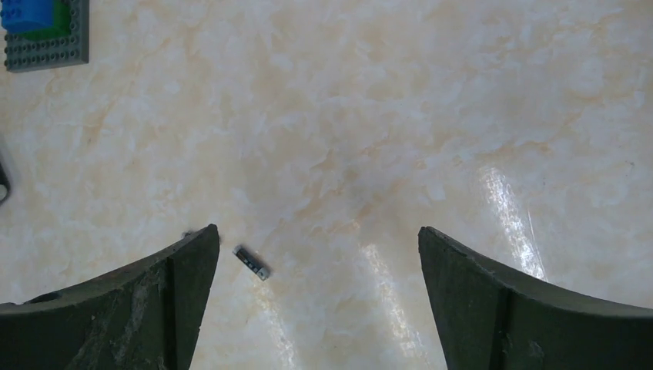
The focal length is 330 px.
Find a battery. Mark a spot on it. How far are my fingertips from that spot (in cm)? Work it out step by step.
Where the fingertips would meet: at (317, 233), depth ≈ 14.9 cm
Battery: at (243, 254), depth ≈ 32.5 cm
Ahead = object depth − fingertip depth = 32.5 − 14.9 = 17.6 cm
Right of the fingertips ≈ -7.7 cm
Down from the fingertips ≈ 4.5 cm
Total distance = √(ahead² + right² + down²) = √(17.6² + (-7.7)² + 4.5²) = 19.7 cm
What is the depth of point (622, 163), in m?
0.242
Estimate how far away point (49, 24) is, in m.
0.370
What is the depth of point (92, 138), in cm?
39.2
